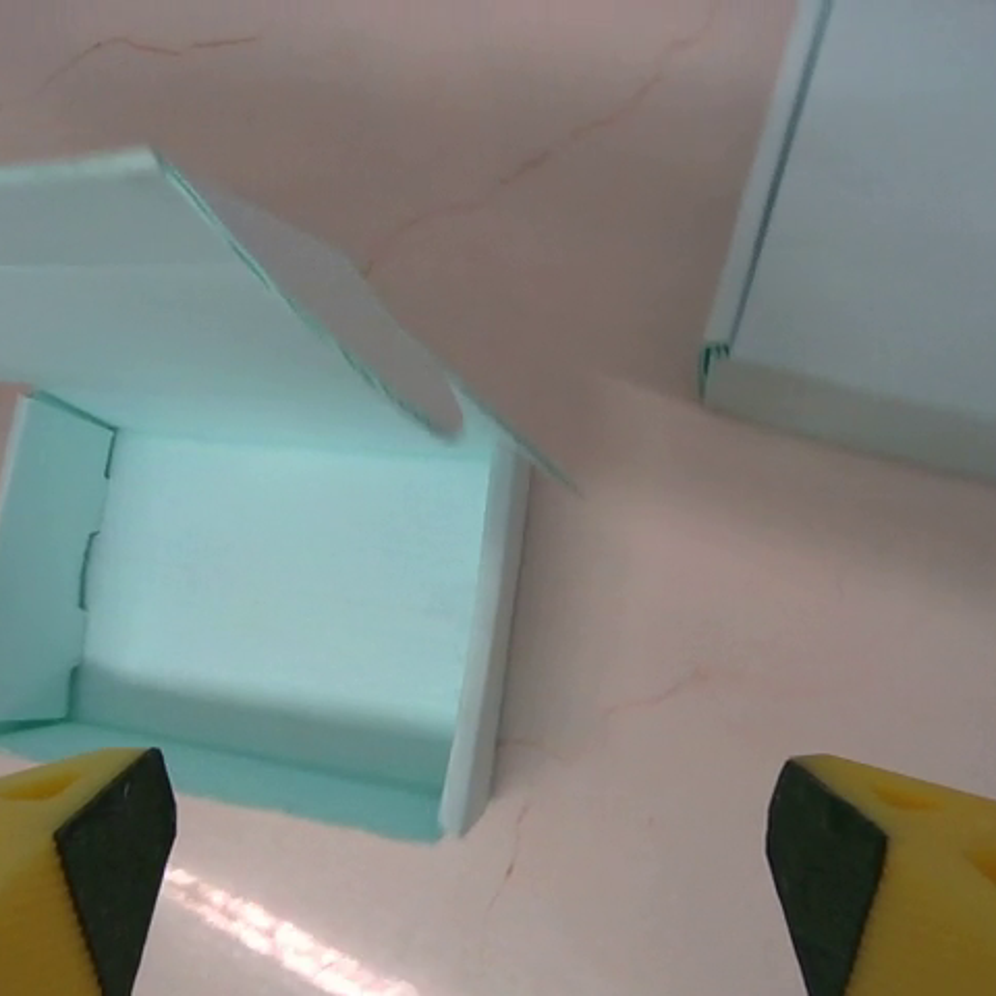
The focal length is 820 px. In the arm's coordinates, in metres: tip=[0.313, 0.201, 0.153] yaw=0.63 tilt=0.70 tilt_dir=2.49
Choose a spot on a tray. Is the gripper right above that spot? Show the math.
Tray: pixel (277, 602)
Going straight down, the gripper lands at: (585, 714)
Error right in the picture ≈ -0.096 m
Error up in the picture ≈ 0.032 m
Picture right, in the arm's axes = (cos(yaw), sin(yaw)) = (cos(0.63), sin(0.63)) = (0.808, 0.589)
Picture up, in the arm's axes = (-sin(yaw), cos(yaw)) = (-0.589, 0.808)
Move = error right · picture right + error up · picture up = -0.096 · (0.808, 0.589) + 0.032 · (-0.589, 0.808) = (-0.096, -0.031) m
Target = tip + move = (0.313, 0.201) + (-0.096, -0.031) = (0.217, 0.170) m
Length of the move = √((-0.096)² + (-0.031)²) = 0.101 m
Lined up (within 0.02 m)? 0.101 ≥ 0.02, so no
